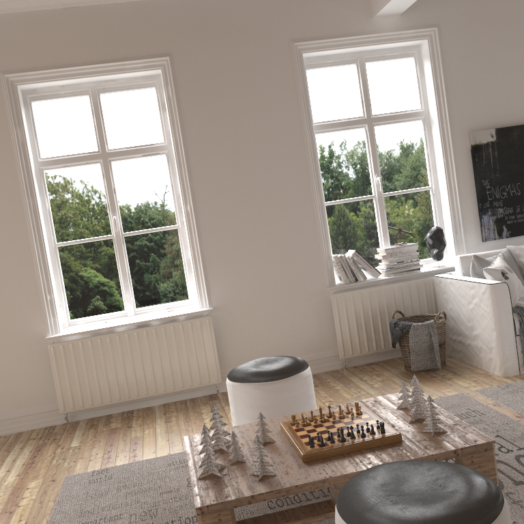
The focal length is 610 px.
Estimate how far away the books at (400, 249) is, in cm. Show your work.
Edge pixels: (376, 250), (418, 247)
Real size ~ 34.7 cm
Apparent size = sqrt((418 - 376)**2 + (250 - 247)**2) = 42 px
Depth = focal length * real size / apparent size = 610 * 34.7 / 42 = 504.0 cm
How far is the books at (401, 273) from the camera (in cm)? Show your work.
Edge pixels: (383, 274), (420, 271)
Real size ~ 30.7 cm
Apparent size = sqrt((420 - 383)**2 + (274 - 271)**2) = 37 px
Depth = focal length * real size / apparent size = 610 * 30.7 / 37 = 506.1 cm
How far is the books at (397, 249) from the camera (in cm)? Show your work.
Edge pixels: (376, 249), (418, 248)
Real size ~ 34.2 cm
Apparent size = sqrt((418 - 376)**2 + (249 - 248)**2) = 42 px
Depth = focal length * real size / apparent size = 610 * 34.2 / 42 = 496.7 cm
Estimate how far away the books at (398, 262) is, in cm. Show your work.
Edge pixels: (380, 262), (419, 260)
Real size ~ 32.1 cm
Apparent size = sqrt((419 - 380)**2 + (262 - 260)**2) = 39 px
Depth = focal length * real size / apparent size = 610 * 32.1 / 39 = 502.1 cm
